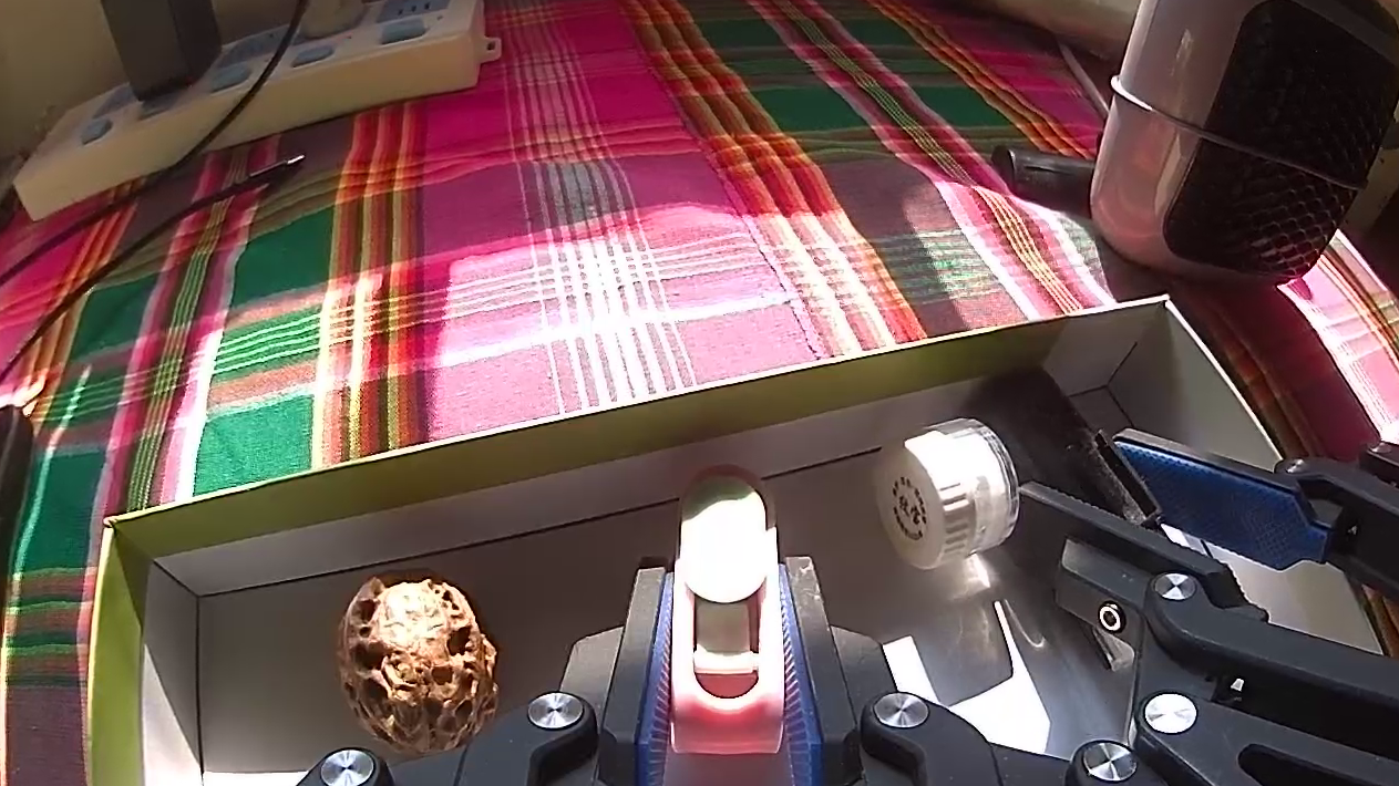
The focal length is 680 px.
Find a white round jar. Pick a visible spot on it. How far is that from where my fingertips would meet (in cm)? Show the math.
Where the fingertips would meet: pixel (721, 583), depth: about 13.1 cm
White round jar: pixel (948, 493), depth: about 11.7 cm
Forward = object depth - fingertip depth = 11.7 - 13.1 = -1.4 cm
Right of the fingertips: about 4.1 cm
Down from the fingertips: about -1.9 cm
Straight-line distance = sqrt(forward^2 + right^2 + down^2) = sqrt((-1.4)^2 + 4.1^2 + (-1.9)^2) = 4.7 cm
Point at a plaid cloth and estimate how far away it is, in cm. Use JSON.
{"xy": [614, 230], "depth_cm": 19.2}
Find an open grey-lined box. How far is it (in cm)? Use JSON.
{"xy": [547, 430], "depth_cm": 11.3}
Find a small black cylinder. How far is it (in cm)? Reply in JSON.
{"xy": [1040, 172], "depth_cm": 22.4}
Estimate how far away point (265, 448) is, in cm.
14.0
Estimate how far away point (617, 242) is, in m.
0.189
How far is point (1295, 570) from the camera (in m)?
0.112
